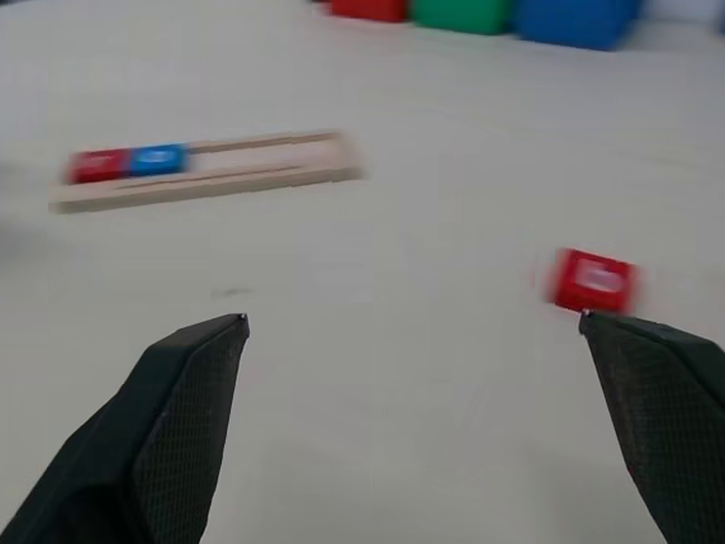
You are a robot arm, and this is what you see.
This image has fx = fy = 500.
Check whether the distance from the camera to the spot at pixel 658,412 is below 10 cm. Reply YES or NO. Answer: YES
